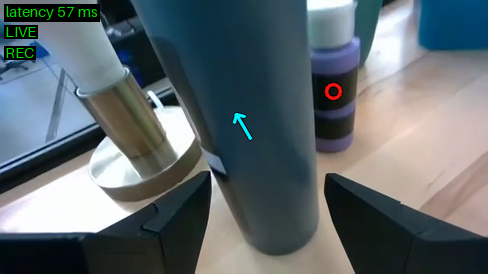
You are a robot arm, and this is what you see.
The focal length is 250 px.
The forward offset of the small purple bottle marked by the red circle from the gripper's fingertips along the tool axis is 5.1 cm.
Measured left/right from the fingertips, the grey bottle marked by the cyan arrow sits 1.3 cm to the left.
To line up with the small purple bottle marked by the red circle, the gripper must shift right.
